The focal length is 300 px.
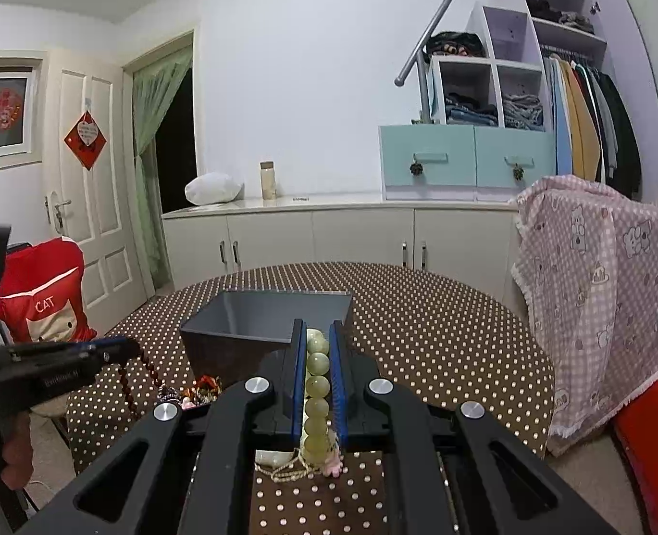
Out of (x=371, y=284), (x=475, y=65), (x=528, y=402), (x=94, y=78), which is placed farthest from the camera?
(x=94, y=78)

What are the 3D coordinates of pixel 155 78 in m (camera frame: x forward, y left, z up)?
(1.675, 1.350, 1.472)

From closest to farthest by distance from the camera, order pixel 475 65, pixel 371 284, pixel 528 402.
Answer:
pixel 528 402, pixel 371 284, pixel 475 65

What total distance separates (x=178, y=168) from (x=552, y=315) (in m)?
2.489

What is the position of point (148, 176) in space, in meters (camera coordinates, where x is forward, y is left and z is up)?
(2.117, 1.537, 0.765)

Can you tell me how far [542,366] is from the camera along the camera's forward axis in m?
0.231

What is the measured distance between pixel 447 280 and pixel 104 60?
2567 millimetres

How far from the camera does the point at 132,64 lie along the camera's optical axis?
1.553m

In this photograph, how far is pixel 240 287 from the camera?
505 millimetres

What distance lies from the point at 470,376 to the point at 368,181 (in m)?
1.307

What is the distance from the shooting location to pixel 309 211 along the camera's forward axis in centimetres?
109.3

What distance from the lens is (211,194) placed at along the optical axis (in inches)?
56.84

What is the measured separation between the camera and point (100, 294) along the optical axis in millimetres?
1593

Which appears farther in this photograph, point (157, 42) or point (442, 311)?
point (157, 42)

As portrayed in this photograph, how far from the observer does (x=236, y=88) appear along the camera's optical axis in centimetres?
144.2

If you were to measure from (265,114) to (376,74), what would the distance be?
640 mm

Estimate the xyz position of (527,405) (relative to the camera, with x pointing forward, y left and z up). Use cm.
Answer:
(19.1, -17.0, -11.8)

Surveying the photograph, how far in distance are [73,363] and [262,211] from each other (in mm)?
1070

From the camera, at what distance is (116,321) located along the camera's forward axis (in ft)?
5.712

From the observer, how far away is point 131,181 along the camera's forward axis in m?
1.913

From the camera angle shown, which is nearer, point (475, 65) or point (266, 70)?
point (475, 65)

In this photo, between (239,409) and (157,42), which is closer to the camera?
(239,409)

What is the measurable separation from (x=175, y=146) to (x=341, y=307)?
230.6 centimetres
